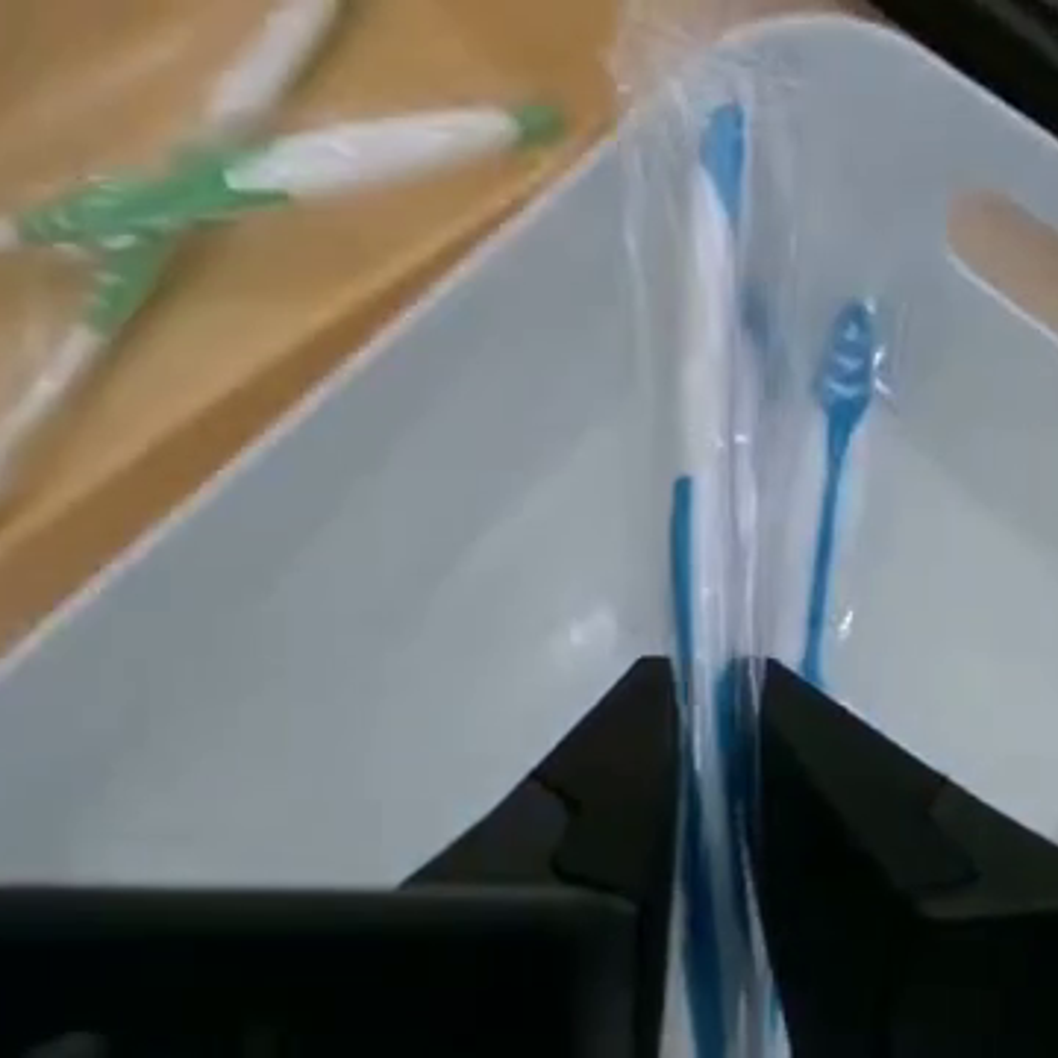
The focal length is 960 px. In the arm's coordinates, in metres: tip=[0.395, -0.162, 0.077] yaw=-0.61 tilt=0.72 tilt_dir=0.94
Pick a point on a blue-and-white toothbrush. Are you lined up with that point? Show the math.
Blue-and-white toothbrush: at (847, 371)
Where the gripper would land if lowered straight down: (661, 779)
Offset right in the picture ≈ 0.040 m
Offset up in the picture ≈ 0.084 m
Picture right, in the arm's axes = (cos(yaw), sin(yaw)) = (cos(-0.61), sin(-0.61)) = (0.820, -0.573)
Picture up, in the arm's axes = (-sin(yaw), cos(yaw)) = (0.573, 0.820)
Move = offset right · picture right + offset up · picture up = 0.040 · (0.820, -0.573) + 0.084 · (0.573, 0.820) = (0.081, 0.046) m
Target = tip + move = (0.395, -0.162) + (0.081, 0.046) = (0.476, -0.116) m
Distance to move = √(0.081² + 0.046²) = 0.093 m
Lined up (within 0.02 m)? 0.093 ≥ 0.02, so no
